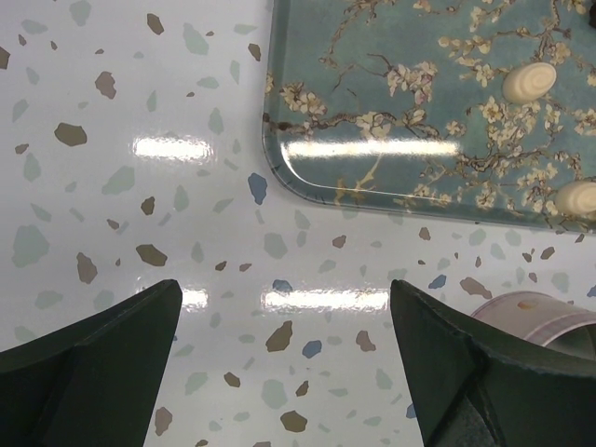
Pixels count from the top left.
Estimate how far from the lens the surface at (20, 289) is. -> 232 millimeters
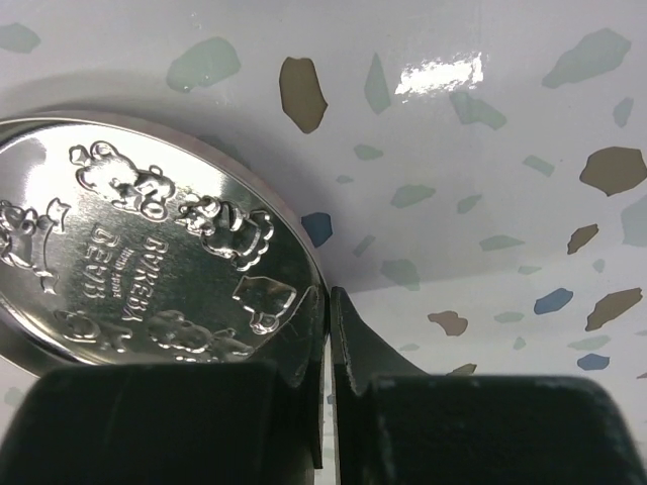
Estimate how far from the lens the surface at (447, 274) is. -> 149 millimeters
